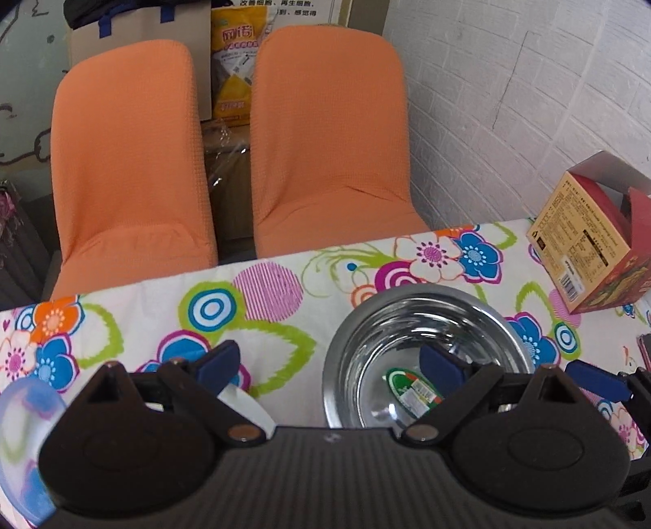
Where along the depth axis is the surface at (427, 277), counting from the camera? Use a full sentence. The z-distance from the camera to the surface at (427, 277) is 10.5 inches.
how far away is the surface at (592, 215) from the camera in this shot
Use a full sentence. Seen from the camera, the surface at (592, 215) lies at a depth of 8.9 inches.
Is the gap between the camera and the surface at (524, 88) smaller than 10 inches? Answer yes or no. No
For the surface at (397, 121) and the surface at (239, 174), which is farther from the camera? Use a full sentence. Comparing the surface at (239, 174) and the surface at (397, 121), the more distant object is the surface at (239, 174).
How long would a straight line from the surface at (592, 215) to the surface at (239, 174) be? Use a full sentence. Measured point to point, the surface at (592, 215) and the surface at (239, 174) are 32.2 inches apart.
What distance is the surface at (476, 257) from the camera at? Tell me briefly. The depth of the surface at (476, 257) is 11.5 inches.
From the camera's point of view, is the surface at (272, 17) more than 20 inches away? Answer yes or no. Yes
